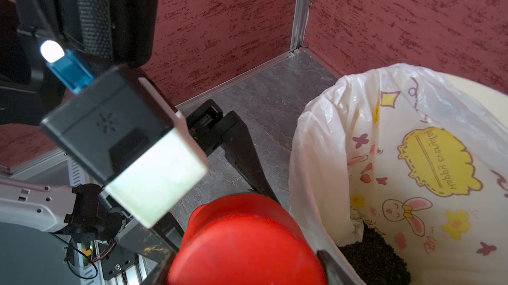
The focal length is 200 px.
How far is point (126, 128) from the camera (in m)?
0.072
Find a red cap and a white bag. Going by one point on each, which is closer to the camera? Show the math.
Red cap: pixel (245, 283), depth ≈ 6.9 cm
White bag: pixel (398, 144), depth ≈ 27.1 cm
Depths: 6.9 < 27.1
Answer: red cap
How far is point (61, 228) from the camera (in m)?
0.337
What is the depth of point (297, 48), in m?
0.789
